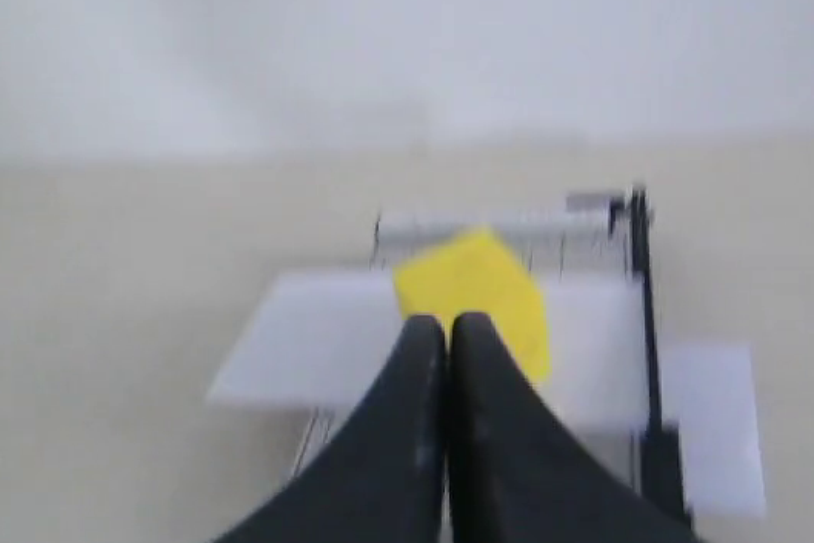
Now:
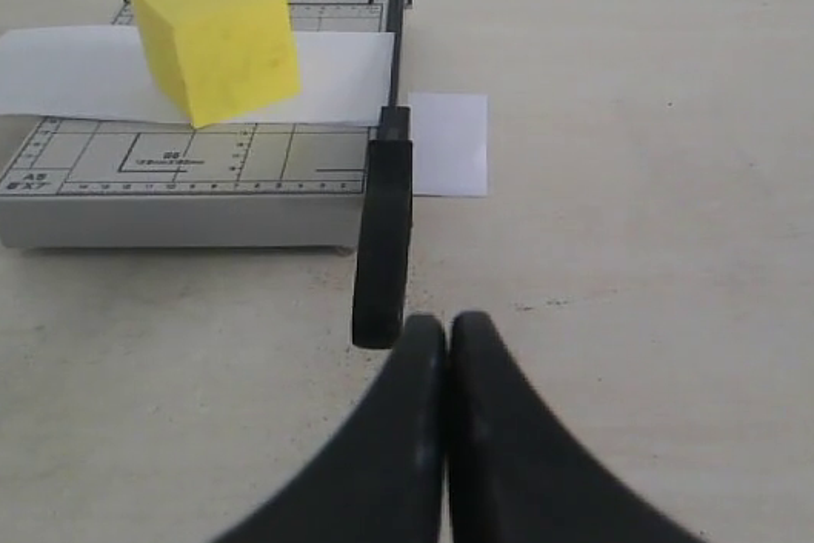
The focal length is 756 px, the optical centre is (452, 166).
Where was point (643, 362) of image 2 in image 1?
out of view
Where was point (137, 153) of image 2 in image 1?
hidden
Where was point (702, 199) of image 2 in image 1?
out of view
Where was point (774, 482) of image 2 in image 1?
out of view
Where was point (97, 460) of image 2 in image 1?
out of view
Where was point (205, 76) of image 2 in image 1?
hidden
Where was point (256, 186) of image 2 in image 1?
hidden
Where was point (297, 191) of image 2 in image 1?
hidden
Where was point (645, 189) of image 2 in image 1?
out of view
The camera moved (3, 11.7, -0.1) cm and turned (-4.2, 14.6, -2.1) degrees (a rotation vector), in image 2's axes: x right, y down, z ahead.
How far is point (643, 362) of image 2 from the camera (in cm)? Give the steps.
In image 1: out of view, so can't triangulate
Estimated depth ≈ 32.7 cm
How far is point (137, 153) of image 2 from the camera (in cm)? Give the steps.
In image 1: hidden, so can't triangulate
Estimated depth ≈ 38.1 cm
